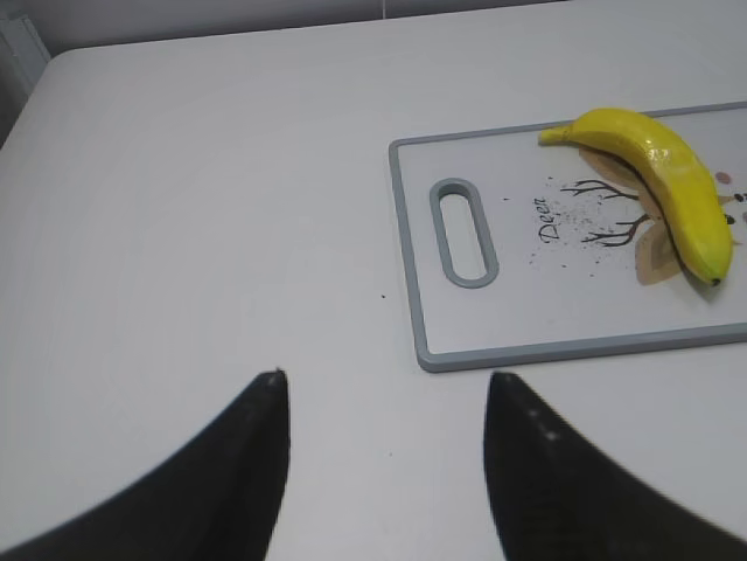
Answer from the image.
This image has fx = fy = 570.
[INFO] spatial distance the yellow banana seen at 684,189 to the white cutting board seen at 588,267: 0.087 m.
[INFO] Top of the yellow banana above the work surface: 0.038 m.
